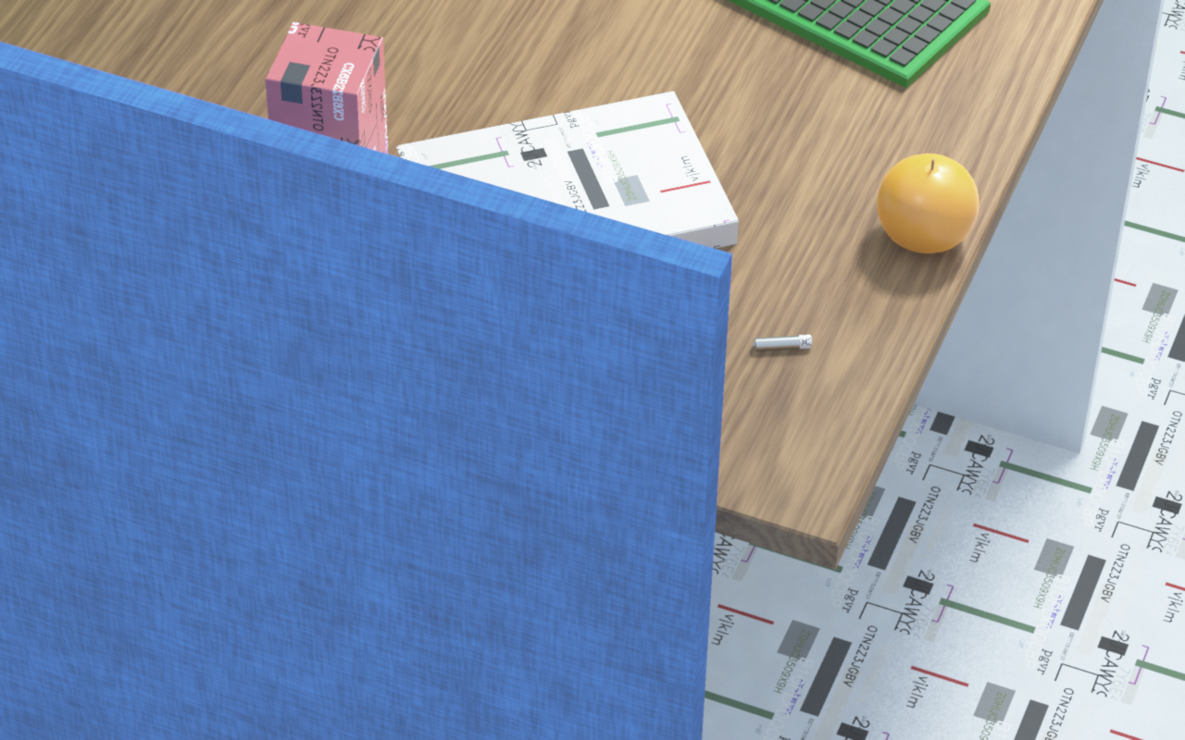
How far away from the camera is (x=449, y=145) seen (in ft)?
8.760

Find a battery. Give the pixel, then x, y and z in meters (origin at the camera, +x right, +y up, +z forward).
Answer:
(782, 342), at (0.148, 0.021, 2.541)

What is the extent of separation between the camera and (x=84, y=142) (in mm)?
1886

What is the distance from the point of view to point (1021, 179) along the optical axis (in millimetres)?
3425

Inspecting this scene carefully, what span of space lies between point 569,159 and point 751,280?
0.186m

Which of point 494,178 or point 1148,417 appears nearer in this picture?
point 494,178

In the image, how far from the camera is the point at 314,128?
8.122 ft

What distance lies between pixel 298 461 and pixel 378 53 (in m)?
0.556

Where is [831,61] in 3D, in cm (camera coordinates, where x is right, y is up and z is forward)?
(20.5, 26.4, 279.0)

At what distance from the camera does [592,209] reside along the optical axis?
2619mm

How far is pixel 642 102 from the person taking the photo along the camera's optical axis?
2711 millimetres

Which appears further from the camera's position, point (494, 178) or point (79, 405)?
point (494, 178)

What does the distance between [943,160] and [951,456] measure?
110.4 cm

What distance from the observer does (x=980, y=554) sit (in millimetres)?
3560

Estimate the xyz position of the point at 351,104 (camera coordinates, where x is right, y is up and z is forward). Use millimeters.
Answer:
(-181, 200, 2449)

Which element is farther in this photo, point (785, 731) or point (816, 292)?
point (785, 731)

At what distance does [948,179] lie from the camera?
8.466 ft

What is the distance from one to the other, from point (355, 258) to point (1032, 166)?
5.446ft
